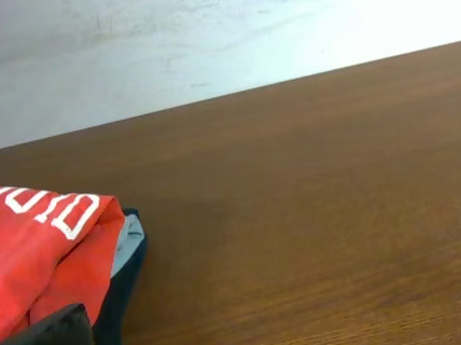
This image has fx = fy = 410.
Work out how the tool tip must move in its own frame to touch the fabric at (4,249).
0.155 meters to the left; 0.058 meters down; 0.107 meters forward
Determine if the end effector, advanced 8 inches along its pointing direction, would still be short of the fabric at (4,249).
No
